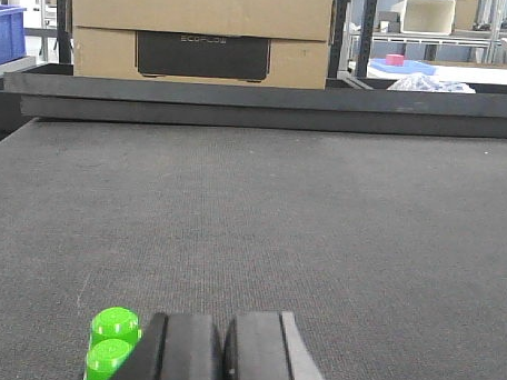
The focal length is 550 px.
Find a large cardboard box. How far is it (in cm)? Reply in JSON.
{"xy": [205, 17], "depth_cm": 95.4}
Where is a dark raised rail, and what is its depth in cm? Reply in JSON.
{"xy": [292, 112], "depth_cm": 98.8}
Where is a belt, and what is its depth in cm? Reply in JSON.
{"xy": [337, 230], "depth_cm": 57.2}
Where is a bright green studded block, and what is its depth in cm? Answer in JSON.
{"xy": [109, 346], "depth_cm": 29.6}
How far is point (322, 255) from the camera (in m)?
0.517
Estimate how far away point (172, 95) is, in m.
0.965
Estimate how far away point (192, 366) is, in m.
0.090
